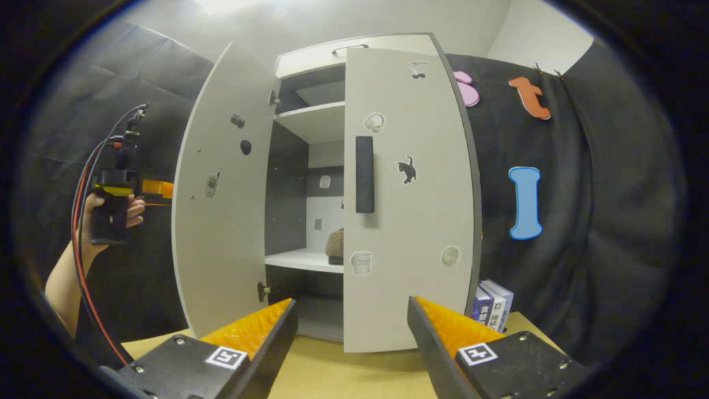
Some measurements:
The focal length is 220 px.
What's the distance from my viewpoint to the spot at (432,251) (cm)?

I'd estimate 37.3 centimetres.

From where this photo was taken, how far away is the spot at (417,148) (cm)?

About 39.7 centimetres.

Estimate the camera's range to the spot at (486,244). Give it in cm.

Maybe 68.3 centimetres.

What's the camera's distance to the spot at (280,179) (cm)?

I'd estimate 62.0 centimetres.

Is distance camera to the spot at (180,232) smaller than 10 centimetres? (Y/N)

N

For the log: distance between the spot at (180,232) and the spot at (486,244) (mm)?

My estimate is 884 millimetres.

